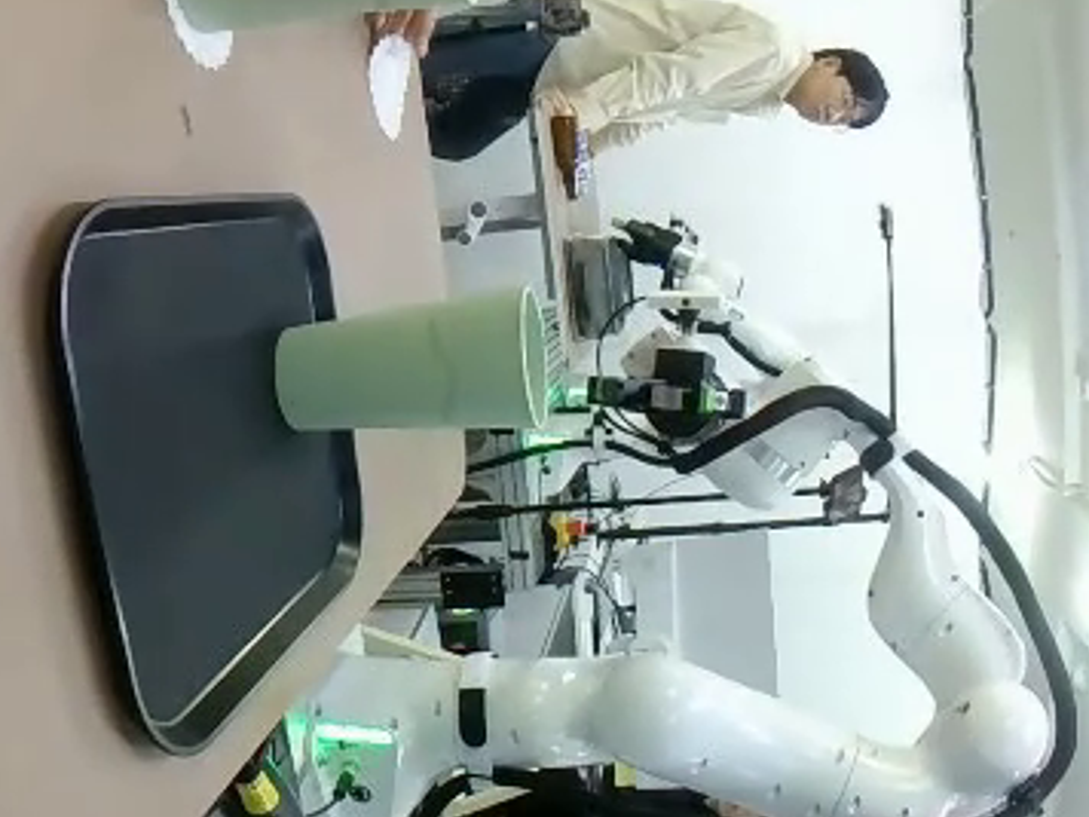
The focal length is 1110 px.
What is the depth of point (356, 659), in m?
1.11
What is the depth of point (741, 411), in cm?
99.8
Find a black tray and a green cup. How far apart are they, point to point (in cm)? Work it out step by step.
Black tray: at (221, 515), depth ≈ 59.5 cm
Green cup: at (466, 362), depth ≈ 62.6 cm
Gap across the image ≈ 16.1 cm
Depth gap = 62.6 - 59.5 = 3.1 cm
Distance = sqrt(gap across the image^2 + depth gap^2) = sqrt(16.1^2 + 3.1^2) = 16.4 cm
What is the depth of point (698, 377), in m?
1.02
